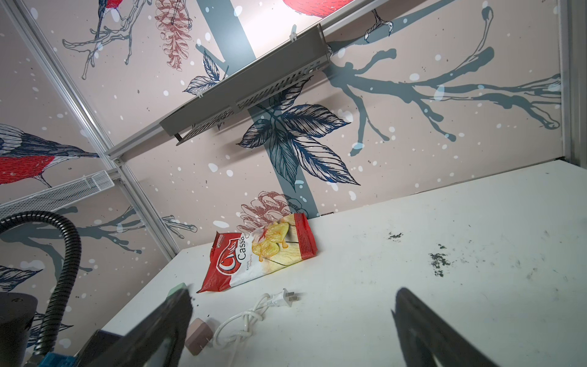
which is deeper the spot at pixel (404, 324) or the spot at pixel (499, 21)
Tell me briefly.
Farther: the spot at pixel (499, 21)
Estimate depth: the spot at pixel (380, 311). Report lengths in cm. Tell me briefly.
Somewhere near 29.7 cm.
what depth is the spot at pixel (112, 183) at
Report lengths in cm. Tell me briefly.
Approximately 64.5 cm.
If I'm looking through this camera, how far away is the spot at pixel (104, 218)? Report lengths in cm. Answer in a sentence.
That's 69.3 cm.
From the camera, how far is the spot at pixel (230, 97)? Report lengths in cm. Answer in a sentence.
The camera is 42.0 cm from the spot at pixel (230, 97).
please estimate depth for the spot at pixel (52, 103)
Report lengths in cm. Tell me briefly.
Roughly 64.8 cm from the viewpoint.
